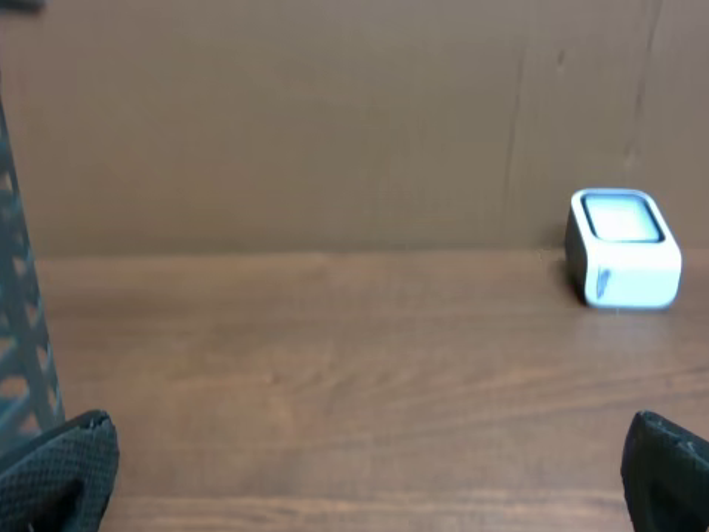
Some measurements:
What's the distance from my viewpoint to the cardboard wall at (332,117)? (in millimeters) 587 mm
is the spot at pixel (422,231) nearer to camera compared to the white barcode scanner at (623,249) no
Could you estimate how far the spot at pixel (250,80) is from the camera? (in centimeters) 57.4 cm
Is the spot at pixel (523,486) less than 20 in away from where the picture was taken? yes
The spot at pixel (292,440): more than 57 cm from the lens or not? no
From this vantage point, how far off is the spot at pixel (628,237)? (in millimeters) 483 mm
